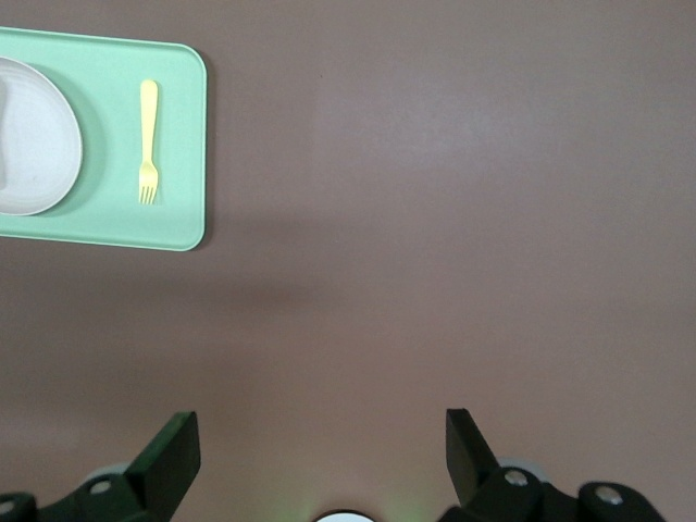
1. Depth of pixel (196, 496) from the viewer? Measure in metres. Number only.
0.679
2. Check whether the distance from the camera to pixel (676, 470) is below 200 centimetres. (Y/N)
Y
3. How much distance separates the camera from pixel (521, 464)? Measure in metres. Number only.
0.657
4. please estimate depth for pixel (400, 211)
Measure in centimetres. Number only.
57.3
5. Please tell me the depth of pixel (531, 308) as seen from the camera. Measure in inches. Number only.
23.6
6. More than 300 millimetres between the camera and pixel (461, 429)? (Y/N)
N
